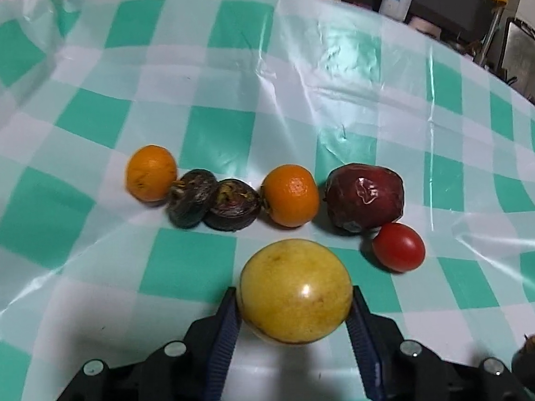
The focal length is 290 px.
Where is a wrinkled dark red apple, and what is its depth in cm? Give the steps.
Location: (364, 196)
Edge pixels: (364, 164), (364, 230)
Apparent size = 230 - 164 = 66 px
Actual size ≈ 4.9 cm
Distance = focal length * actual size / apparent size = 290 * 4.9 / 66 = 21.5 cm
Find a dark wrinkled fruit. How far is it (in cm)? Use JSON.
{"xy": [237, 204], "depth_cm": 19.6}
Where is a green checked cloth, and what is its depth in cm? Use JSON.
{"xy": [66, 278], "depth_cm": 13.5}
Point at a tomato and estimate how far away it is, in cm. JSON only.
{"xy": [398, 246], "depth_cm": 19.1}
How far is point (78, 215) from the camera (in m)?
0.14
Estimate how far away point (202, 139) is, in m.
0.22
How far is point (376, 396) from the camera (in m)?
0.07
